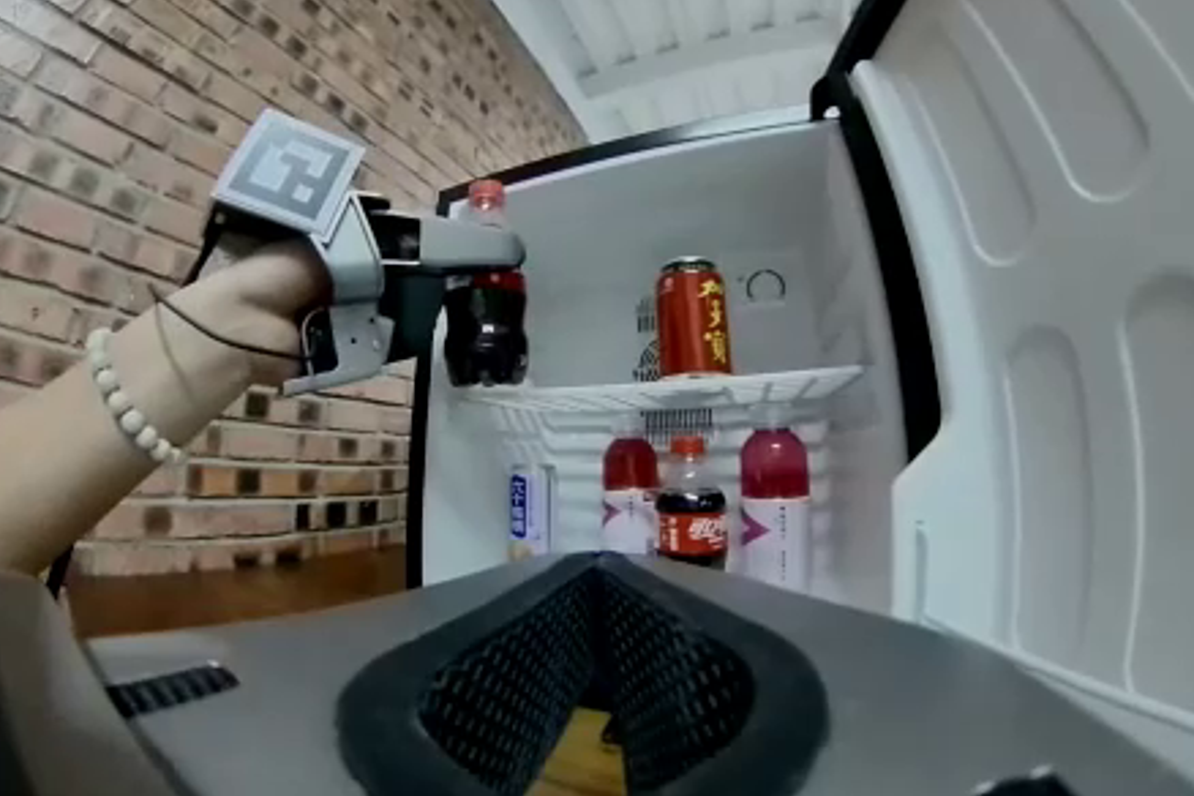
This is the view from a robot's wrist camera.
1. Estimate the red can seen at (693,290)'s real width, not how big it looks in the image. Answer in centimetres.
6.1 centimetres
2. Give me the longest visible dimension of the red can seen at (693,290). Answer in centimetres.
10.7 centimetres
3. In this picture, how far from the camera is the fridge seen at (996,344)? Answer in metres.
0.151 metres
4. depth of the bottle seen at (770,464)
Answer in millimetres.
350 millimetres
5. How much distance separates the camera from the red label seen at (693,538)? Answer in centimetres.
30.6 centimetres
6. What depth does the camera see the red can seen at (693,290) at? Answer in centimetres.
35.9 centimetres
